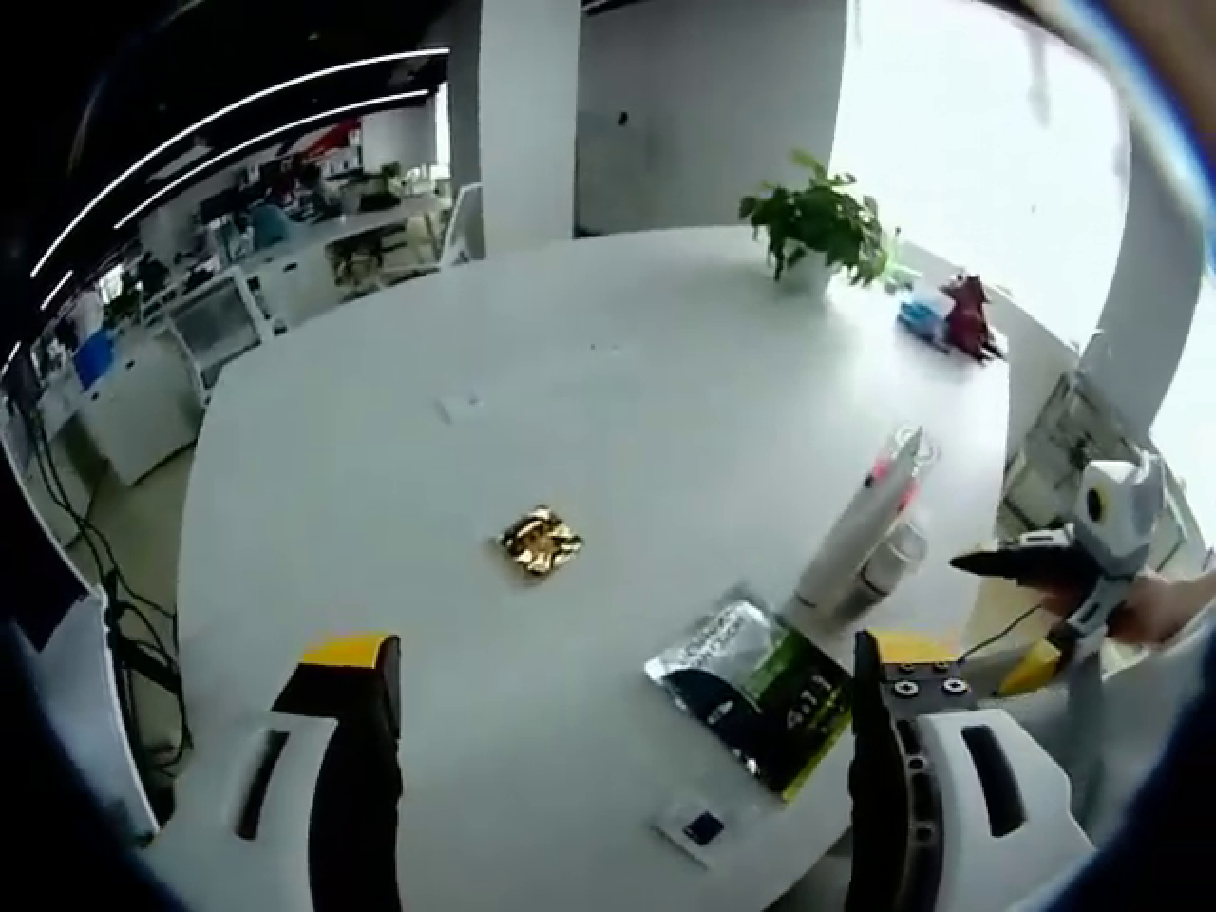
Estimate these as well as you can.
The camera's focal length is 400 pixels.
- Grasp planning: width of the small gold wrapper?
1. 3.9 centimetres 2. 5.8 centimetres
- 2. 5.8 centimetres
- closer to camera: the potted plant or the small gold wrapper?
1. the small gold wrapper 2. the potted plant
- 1. the small gold wrapper
